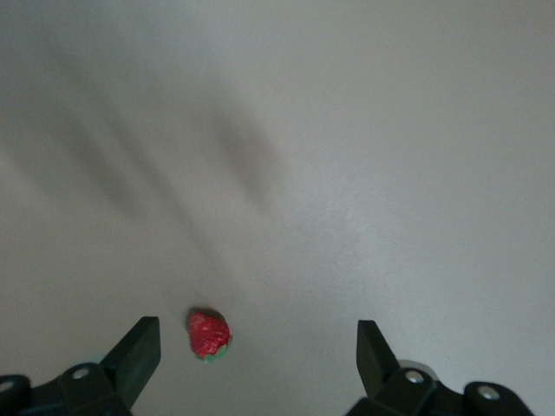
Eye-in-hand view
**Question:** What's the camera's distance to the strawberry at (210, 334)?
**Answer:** 24.7 centimetres from the camera.

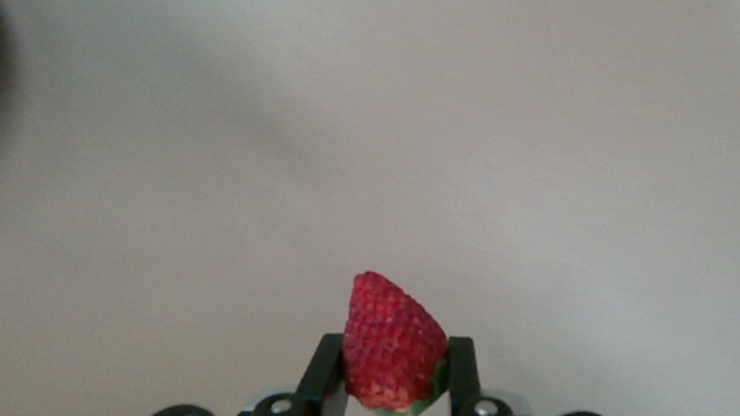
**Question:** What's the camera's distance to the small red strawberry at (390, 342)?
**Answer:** 14.4 centimetres from the camera.

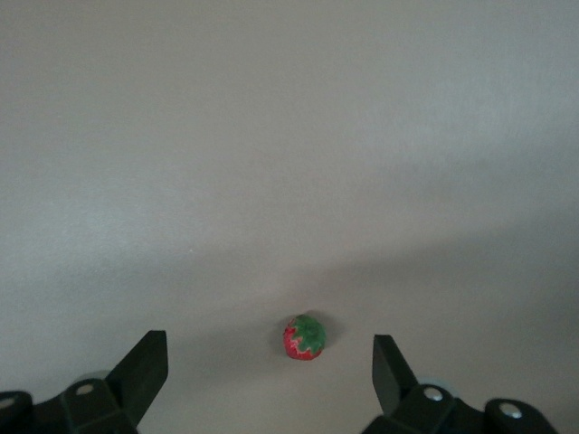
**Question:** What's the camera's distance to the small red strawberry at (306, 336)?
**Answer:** 24.9 centimetres from the camera.

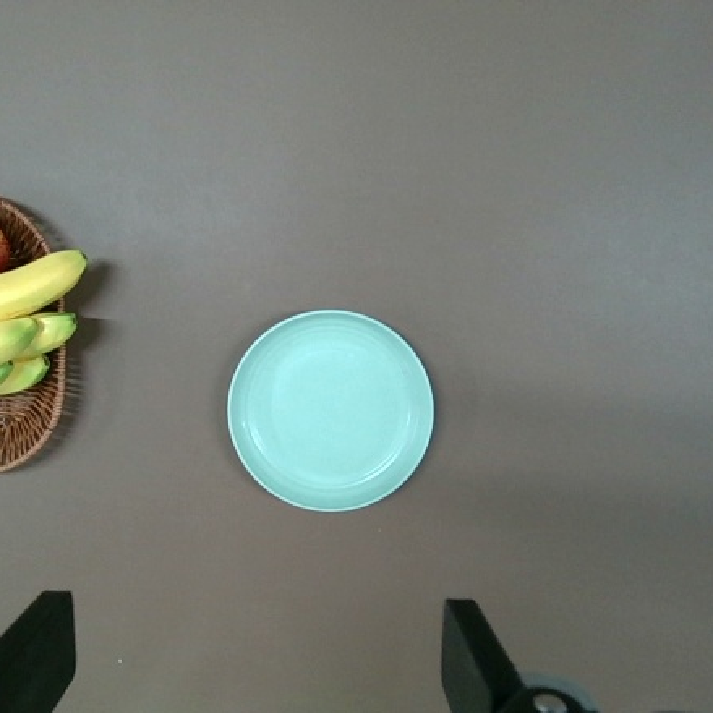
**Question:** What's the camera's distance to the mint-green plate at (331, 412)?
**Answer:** 62.8 centimetres from the camera.

